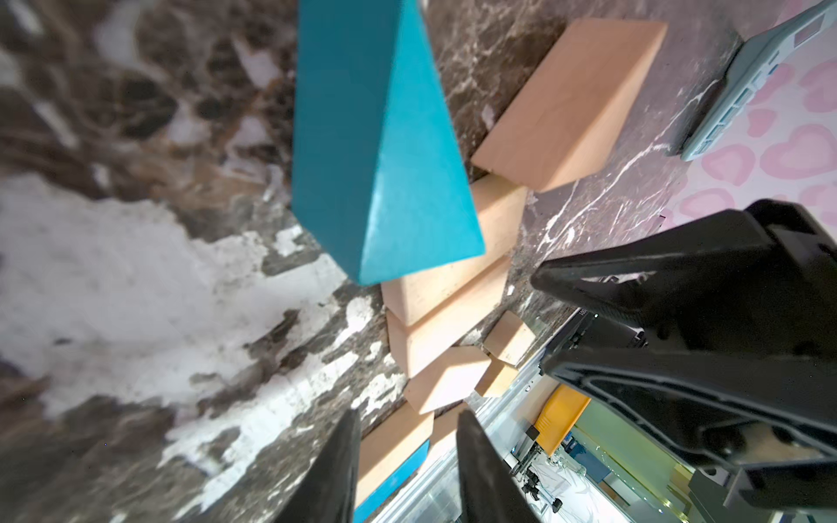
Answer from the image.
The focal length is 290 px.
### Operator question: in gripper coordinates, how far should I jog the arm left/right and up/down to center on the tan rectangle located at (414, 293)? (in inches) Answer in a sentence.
Aligning the claw with the tan rectangle located at (414, 293) in the gripper's own frame takes 0.1 inches right and 1.5 inches up.

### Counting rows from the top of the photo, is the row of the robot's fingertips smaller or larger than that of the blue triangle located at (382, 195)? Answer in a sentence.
The row number is larger for the robot's fingertips.

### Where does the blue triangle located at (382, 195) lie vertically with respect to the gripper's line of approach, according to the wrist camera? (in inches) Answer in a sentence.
According to the wrist camera, the blue triangle located at (382, 195) sits relative to the claw's center line at 3.0 inches up.

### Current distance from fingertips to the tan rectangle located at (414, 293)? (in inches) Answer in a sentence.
The Euclidean distance from the gripper fingertips to the tan rectangle located at (414, 293) is 1.6 inches.

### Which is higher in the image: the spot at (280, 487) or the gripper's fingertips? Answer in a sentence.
The gripper's fingertips are higher in the image.

